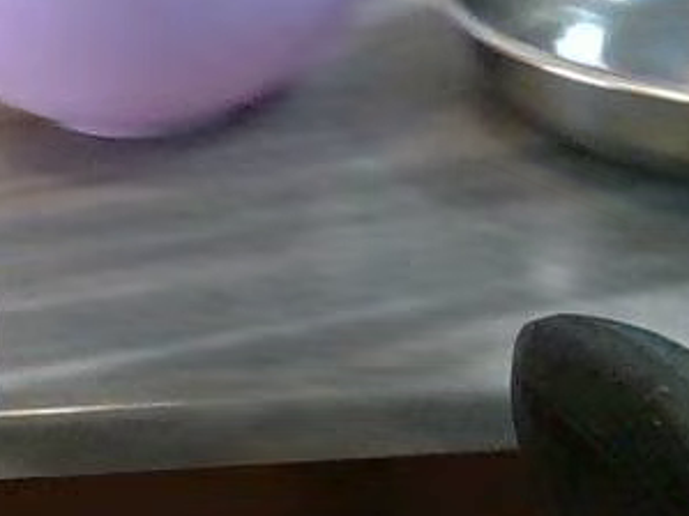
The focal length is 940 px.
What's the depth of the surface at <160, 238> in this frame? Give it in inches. 8.2 inches.
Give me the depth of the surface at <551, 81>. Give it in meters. 0.203 meters.
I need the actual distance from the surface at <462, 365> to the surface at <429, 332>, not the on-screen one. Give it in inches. 0.4 inches.
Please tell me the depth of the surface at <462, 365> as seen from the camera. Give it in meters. 0.174 meters.
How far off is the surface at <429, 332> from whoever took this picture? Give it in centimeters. 18.1 centimeters.
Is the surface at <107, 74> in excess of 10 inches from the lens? Nope.
